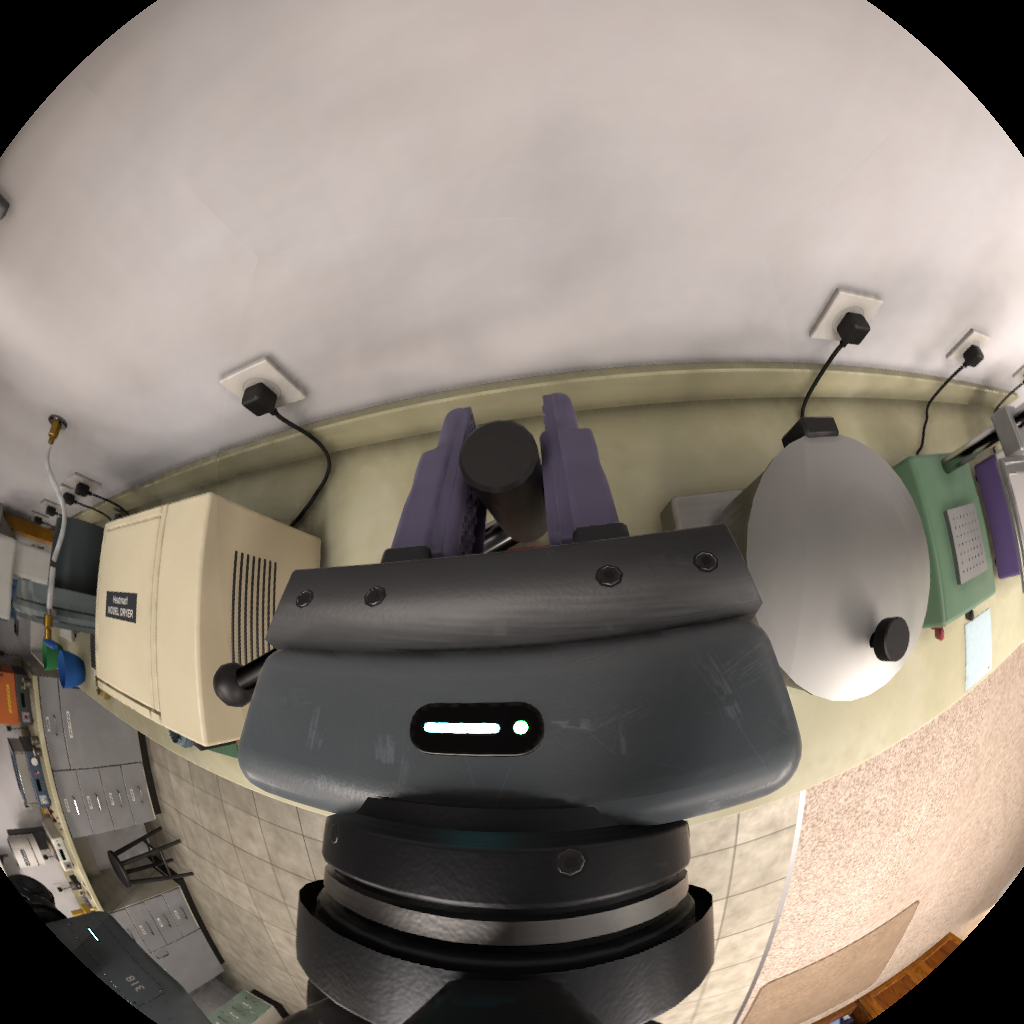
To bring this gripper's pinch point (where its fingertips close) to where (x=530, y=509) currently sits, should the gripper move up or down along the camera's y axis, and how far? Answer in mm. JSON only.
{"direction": "down", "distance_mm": 32}

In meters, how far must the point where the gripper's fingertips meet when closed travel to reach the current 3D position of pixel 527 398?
0.31

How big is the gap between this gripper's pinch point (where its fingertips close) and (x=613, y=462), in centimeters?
32.2

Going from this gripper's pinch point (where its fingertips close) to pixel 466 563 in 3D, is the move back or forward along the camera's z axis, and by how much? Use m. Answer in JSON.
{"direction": "back", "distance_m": 0.080}

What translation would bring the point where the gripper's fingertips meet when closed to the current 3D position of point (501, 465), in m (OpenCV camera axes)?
(-0.003, 0.021, -0.052)

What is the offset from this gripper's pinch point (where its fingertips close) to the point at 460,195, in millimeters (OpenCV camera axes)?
(-37, -191, 48)

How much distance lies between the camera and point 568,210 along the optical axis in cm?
21.5

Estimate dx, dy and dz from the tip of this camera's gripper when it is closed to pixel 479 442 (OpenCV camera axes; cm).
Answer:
(-0.9, 1.4, -4.9)

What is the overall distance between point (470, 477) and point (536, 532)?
5.4 cm

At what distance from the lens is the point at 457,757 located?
43 mm

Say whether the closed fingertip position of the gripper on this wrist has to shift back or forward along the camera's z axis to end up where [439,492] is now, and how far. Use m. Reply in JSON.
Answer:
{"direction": "back", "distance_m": 0.047}

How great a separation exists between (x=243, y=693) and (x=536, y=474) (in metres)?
0.20

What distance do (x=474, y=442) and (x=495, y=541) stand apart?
0.06m

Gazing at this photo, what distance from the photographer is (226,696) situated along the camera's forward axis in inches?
5.83

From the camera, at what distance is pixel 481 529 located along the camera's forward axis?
4.89 inches

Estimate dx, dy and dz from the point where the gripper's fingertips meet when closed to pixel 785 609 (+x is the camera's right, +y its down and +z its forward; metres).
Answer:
(0.174, 0.095, 0.040)

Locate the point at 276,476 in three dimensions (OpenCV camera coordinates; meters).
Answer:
(-0.385, -0.058, 0.529)

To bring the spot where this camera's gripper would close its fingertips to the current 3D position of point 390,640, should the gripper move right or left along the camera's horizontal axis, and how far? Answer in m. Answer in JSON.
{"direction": "left", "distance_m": 0.021}

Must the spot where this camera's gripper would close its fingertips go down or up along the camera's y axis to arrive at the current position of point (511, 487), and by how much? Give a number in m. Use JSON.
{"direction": "down", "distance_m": 0.027}

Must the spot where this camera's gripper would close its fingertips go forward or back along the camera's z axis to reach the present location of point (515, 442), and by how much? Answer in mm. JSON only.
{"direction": "back", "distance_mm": 50}
